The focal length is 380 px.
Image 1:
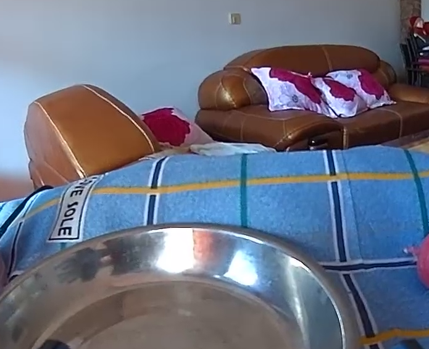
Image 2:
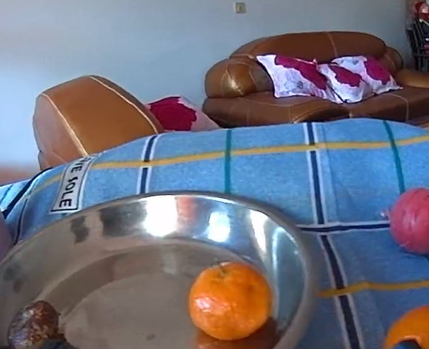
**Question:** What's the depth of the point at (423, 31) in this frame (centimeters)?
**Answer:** 331.5 centimeters

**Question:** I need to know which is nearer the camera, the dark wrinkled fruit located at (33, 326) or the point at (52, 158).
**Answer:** the dark wrinkled fruit located at (33, 326)

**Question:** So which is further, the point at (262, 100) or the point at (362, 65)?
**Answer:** the point at (362, 65)

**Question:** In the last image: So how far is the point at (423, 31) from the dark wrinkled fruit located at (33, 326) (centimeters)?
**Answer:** 418.4 centimeters

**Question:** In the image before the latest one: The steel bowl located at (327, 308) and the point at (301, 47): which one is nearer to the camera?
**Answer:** the steel bowl located at (327, 308)

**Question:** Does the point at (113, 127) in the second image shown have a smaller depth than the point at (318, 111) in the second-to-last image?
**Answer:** yes

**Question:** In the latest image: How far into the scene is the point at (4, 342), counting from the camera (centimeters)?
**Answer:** 20.6 centimeters

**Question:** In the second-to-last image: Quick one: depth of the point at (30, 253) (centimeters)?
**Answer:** 31.2 centimeters

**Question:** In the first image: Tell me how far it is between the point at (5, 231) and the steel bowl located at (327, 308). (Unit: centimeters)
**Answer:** 34.4 centimeters

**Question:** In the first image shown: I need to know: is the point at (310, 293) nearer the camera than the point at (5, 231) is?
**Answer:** yes

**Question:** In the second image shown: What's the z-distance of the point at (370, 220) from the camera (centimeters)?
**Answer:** 29.9 centimeters

